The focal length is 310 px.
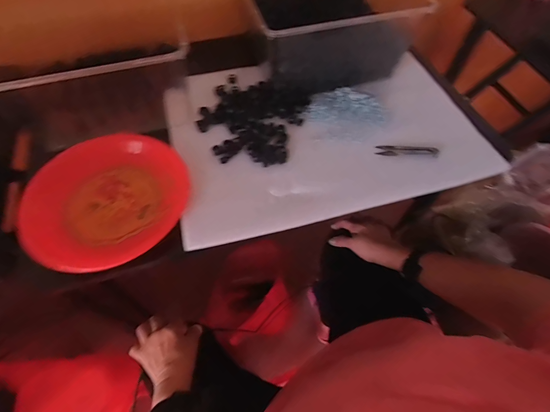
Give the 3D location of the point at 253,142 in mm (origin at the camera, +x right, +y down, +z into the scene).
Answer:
(-36, -107, 525)

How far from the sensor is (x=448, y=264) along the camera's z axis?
50.7cm

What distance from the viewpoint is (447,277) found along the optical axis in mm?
502

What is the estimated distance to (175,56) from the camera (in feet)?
1.419

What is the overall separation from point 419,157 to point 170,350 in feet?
1.670

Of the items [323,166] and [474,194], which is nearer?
[323,166]

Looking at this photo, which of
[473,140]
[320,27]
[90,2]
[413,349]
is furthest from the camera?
[90,2]

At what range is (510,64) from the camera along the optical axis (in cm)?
77.2

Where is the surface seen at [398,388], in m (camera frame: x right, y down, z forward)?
(0.119, 0.175, 0.303)

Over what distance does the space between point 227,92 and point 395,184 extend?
1.139ft

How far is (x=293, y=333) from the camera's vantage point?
1.087m

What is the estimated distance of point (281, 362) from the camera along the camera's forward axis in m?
1.079

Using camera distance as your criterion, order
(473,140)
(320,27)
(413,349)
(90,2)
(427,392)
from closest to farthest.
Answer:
(427,392)
(413,349)
(320,27)
(473,140)
(90,2)

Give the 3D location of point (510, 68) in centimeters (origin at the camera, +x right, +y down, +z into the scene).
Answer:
(58.6, -34.4, 78.5)

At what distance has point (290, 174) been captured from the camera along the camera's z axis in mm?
503

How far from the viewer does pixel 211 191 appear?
484 mm

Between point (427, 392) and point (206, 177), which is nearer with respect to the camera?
point (427, 392)

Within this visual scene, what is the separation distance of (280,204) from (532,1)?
103.9 cm

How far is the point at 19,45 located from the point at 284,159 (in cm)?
57.3

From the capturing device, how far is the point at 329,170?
502 millimetres

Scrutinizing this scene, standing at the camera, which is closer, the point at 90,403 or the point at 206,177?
the point at 206,177

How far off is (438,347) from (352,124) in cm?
37.1

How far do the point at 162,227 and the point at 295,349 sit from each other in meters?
0.818
